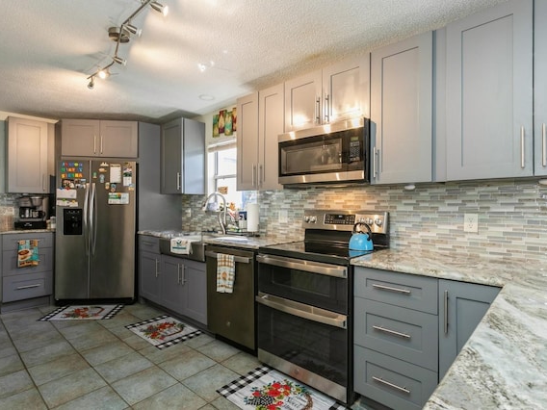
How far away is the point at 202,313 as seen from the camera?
2.95 metres

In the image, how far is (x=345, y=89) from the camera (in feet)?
7.42

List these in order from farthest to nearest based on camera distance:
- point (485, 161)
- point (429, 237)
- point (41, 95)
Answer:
point (41, 95)
point (429, 237)
point (485, 161)

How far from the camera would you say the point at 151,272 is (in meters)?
3.68

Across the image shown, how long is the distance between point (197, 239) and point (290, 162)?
1254mm

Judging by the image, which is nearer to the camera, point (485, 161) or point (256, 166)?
point (485, 161)

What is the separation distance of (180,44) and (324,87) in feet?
3.53

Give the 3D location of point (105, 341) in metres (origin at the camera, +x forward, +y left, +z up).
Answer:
(2.81, 1.47, -1.19)

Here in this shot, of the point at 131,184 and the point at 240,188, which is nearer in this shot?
the point at 240,188

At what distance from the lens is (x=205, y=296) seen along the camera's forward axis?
293 centimetres

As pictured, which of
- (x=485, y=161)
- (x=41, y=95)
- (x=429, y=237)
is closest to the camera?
(x=485, y=161)

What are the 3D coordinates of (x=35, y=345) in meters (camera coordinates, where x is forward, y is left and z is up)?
(2.72, 2.02, -1.20)

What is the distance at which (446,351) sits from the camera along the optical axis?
1.55m

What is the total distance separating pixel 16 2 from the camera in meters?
1.83

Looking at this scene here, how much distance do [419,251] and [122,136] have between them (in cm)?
358

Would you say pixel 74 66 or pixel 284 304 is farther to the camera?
pixel 74 66

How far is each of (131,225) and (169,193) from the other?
2.02 feet

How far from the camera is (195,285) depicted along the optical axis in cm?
303

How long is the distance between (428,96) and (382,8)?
1.89ft

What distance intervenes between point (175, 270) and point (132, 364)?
40.1 inches

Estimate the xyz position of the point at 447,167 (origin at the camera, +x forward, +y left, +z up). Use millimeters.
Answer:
(1822, -992, 212)

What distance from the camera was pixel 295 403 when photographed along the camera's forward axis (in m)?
1.94

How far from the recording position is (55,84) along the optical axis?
9.95ft
